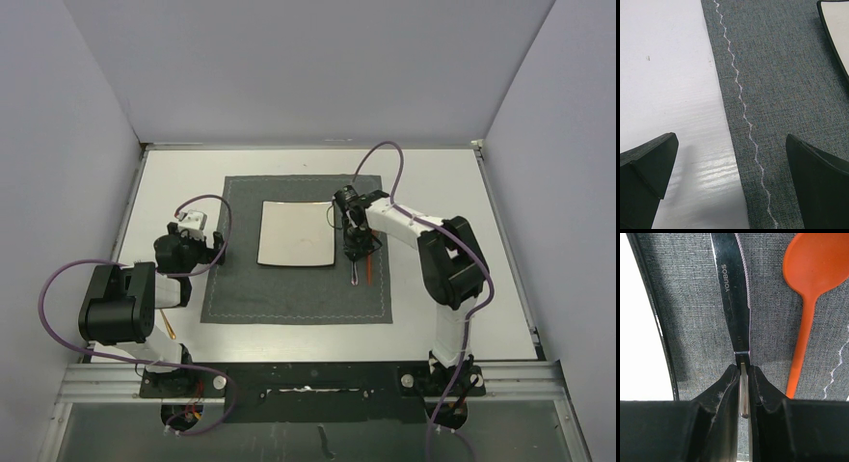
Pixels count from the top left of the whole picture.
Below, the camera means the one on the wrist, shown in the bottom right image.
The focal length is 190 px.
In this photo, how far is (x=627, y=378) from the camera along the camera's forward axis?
16.0 cm

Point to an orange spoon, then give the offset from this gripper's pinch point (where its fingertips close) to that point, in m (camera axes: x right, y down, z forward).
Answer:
(820,266), offset (0.039, -0.062, -0.050)

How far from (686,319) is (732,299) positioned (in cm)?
4.3

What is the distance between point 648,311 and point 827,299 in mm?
115

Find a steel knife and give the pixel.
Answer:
(734, 304)

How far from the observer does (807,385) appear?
0.166m

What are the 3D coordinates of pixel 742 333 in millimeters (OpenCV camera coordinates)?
(5, -9, 119)

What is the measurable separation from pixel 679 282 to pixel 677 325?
3.2cm

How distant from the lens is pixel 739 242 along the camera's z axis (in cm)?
9.4

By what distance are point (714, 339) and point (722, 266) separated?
0.057 metres

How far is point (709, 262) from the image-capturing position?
0.110 meters

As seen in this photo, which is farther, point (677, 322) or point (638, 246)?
point (677, 322)

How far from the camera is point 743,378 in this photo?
0.457 ft

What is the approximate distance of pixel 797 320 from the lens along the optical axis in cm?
12.8

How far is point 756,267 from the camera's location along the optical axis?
0.110 metres

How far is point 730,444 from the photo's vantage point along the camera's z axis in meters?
0.069

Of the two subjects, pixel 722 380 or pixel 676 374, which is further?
pixel 676 374

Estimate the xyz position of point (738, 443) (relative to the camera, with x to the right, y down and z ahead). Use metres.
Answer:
(0.006, 0.119, 0.232)

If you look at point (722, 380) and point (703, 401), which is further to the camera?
point (722, 380)
